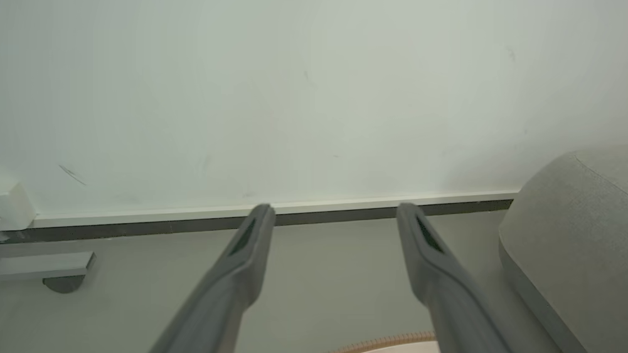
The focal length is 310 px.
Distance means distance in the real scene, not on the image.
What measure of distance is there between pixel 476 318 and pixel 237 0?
1.814 feet

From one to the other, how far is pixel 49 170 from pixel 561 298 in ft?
3.140

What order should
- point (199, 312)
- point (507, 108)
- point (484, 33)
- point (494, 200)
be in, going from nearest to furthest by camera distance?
point (199, 312) < point (484, 33) < point (507, 108) < point (494, 200)

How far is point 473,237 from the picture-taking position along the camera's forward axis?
2.490 feet

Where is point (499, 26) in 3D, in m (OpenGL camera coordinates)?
(0.358, 0.291, -0.572)

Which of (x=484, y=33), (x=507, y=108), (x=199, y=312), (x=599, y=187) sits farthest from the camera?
(x=507, y=108)

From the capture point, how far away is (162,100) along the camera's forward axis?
0.559 metres

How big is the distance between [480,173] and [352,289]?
1.509 ft

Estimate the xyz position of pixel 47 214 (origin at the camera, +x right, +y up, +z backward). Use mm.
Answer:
(-561, -81, -643)

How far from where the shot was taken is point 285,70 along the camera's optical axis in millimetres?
563

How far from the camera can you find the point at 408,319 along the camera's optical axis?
0.570 meters

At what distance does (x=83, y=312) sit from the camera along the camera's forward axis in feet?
1.801

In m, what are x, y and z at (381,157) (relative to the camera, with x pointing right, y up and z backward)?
(0.158, 0.044, -0.702)

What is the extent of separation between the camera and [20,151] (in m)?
0.566

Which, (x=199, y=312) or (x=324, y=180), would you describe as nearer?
(x=199, y=312)

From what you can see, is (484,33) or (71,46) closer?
(71,46)

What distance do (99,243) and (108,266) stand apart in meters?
0.078

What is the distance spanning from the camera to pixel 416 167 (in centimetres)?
73.2

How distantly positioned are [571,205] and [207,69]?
64.8 centimetres

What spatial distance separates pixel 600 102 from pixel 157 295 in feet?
3.618

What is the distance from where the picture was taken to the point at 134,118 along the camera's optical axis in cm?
56.8

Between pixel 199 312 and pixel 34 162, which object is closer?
pixel 199 312

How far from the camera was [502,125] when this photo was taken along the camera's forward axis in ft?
2.308
